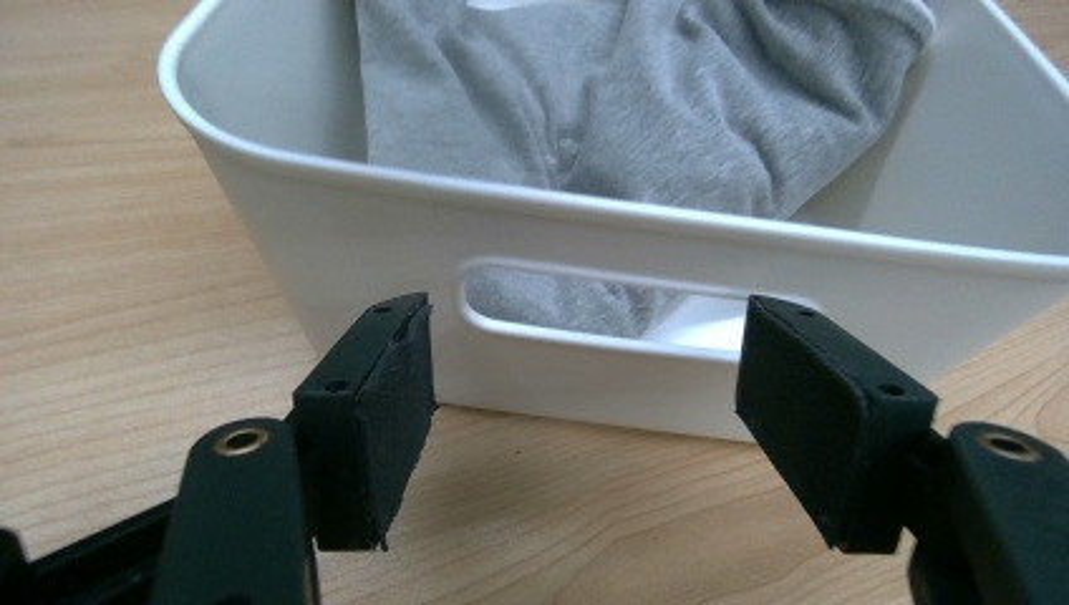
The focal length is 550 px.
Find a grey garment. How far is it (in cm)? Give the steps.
Pixel: (692, 104)
Opposite edges: (366, 109), (893, 109)
Size in the image = 893 − 366 = 527 px
Real size ≈ 16.9 cm
Depth = focal length × real size / size in the image = 550 × 16.9 / 527 = 17.6 cm
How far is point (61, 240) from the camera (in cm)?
19.5
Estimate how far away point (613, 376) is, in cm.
13.8
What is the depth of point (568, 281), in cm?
16.7
